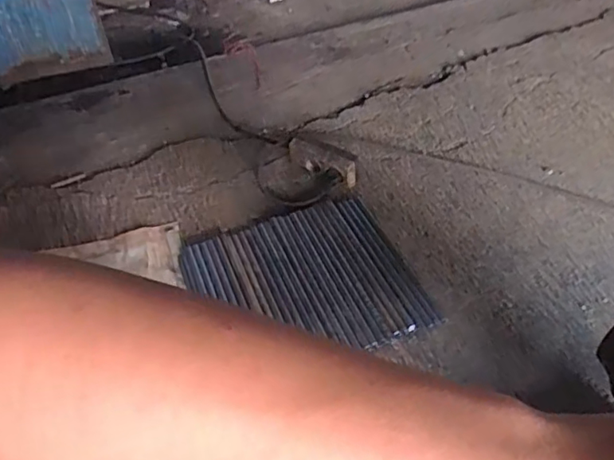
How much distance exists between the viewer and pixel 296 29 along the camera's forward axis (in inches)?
56.37

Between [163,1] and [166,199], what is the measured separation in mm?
818

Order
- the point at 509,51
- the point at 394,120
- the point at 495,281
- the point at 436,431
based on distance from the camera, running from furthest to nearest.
the point at 509,51 → the point at 394,120 → the point at 495,281 → the point at 436,431

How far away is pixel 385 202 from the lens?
0.965 metres

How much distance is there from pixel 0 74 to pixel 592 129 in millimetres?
1282

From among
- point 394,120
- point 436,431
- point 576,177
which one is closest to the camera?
point 436,431

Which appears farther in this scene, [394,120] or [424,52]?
[424,52]

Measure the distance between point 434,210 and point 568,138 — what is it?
34.8cm

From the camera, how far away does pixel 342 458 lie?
0.175m

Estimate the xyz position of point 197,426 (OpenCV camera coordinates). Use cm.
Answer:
(-3.6, 6.4, 18.1)

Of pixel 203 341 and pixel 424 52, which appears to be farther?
pixel 424 52

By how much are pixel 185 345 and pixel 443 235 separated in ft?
2.580

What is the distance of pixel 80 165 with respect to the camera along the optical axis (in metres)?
1.146

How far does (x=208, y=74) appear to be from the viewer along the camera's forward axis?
137.4 centimetres

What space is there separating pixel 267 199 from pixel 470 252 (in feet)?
1.260

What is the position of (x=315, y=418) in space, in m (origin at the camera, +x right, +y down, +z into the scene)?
(0.003, 0.062, 0.180)

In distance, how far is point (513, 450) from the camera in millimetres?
175

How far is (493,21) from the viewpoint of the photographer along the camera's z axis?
4.432 feet

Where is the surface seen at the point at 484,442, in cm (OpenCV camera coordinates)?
(5.8, 6.9, 17.7)

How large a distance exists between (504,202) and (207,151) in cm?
58.6

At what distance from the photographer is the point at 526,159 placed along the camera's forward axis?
1.038 meters

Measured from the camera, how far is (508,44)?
1318 millimetres

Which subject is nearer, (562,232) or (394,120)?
(562,232)
